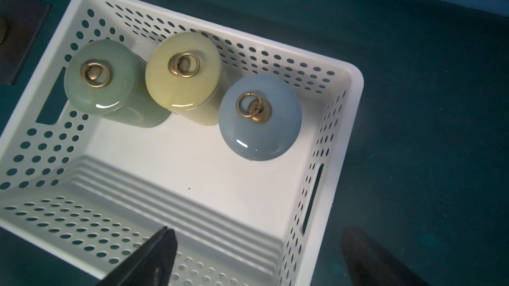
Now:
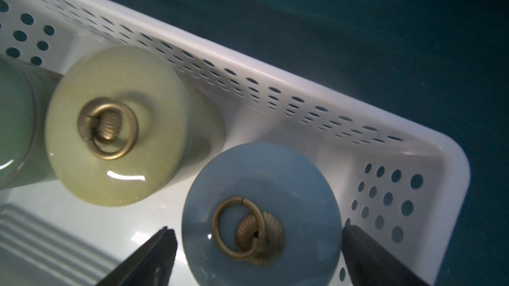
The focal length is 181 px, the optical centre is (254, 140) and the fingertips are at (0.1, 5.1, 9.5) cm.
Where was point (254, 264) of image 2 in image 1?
[254, 120]
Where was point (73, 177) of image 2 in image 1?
[166, 90]
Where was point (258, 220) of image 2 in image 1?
[258, 101]
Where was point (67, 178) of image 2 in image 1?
[162, 91]
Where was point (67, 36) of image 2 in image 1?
[130, 42]
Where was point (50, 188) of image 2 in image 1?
[118, 137]
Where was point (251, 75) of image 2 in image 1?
[252, 44]
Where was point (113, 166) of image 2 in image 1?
[187, 83]
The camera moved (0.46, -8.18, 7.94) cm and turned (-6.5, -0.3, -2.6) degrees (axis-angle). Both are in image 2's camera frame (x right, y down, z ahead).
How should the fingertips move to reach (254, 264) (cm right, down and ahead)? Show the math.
In image 1: (254, 120)
Lens distortion: small
Without the rotation = (254, 120) rotated by (6.5, 0.3, 2.6) degrees = (256, 99)
Parallax in y = 99 − 264 = -165 px
Pixels from centre = 99 − 140 = -41 px
Depth = (focal length × move down − pixels from centre × move ahead) / parallax = (181 × (-8.18) − (-41) × 7.94) / (-165) = (-1480.58 − (-325.54)) / (-165) = -1155.04 / (-165) = 7.0 cm
Right of the camera ≈ 0.0 cm
Down from the camera ≈ 4.5 cm
From the fingertips = (right, down, depth) − fingertips = (0.0, 4.5, 7.0) − (0.1, 5.1, 9.5) = (-0.1, -0.6, -2.5) cm
Between the fingers? maybe
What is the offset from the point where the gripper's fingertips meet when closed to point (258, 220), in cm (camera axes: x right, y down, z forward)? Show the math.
In image 1: (258, 101)
Lens distortion: small, but non-square pixels can throw off triangulation
Depth by eye ≈ 7.3 cm
Right of the camera ≈ 0.1 cm
Down from the camera ≈ 3.0 cm
From the fingertips = (right, down, depth) − fingertips = (0.1, 3.0, 7.3) − (0.1, 5.1, 9.5) = (0.0, -2.1, -2.2) cm
Between the fingers? no
